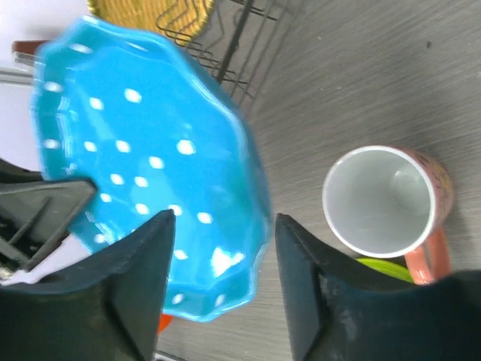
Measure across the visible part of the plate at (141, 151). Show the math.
Actual span ≈ 18.0 cm
Edges: (79, 18), (225, 311)
Span in the image = √((225 - 79)² + (311 - 18)²) = 327 px
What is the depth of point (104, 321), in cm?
6.8
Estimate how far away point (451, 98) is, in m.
0.278
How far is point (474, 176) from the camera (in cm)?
27.1
